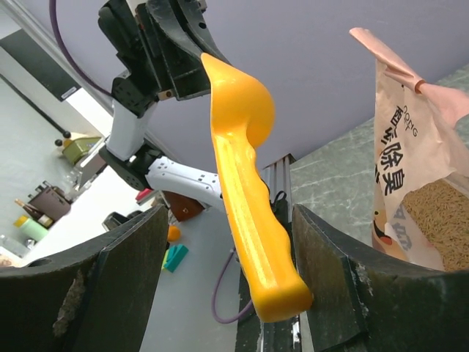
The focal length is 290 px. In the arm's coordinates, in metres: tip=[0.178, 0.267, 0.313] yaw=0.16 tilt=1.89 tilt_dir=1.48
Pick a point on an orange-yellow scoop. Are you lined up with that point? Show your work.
Orange-yellow scoop: pixel (243, 114)
Where the gripper would land, going straight down: (229, 210)
Offset right in the image ≈ 0.027 m
Offset up in the image ≈ 0.056 m
Image right, in the arm's axes = (cos(yaw), sin(yaw)) = (cos(0.16), sin(0.16)) = (0.987, 0.159)
Image up, in the arm's axes = (-sin(yaw), cos(yaw)) = (-0.159, 0.987)
Move = offset right · image right + offset up · image up = 0.027 · (0.987, 0.159) + 0.056 · (-0.159, 0.987) = (0.018, 0.060) m
Goal = tip + move = (0.178, 0.267) + (0.018, 0.060) = (0.196, 0.327) m
Distance to move = √(0.018² + 0.060²) = 0.063 m
Lined up (within 0.02 m)? 0.063 ≥ 0.02, so no
